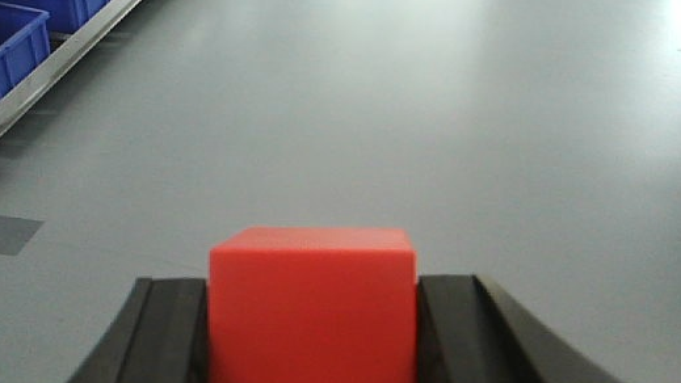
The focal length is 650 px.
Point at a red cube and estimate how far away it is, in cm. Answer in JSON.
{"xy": [311, 310], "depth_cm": 10.4}
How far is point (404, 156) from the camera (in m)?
1.79
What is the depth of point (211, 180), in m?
1.81
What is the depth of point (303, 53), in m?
2.35
